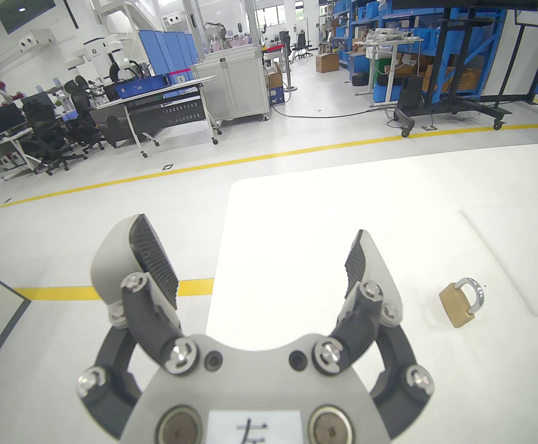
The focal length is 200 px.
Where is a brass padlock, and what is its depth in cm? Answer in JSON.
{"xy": [456, 305], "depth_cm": 22.6}
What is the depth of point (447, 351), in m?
0.21
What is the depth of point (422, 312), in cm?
24.7
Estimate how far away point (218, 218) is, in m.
1.47
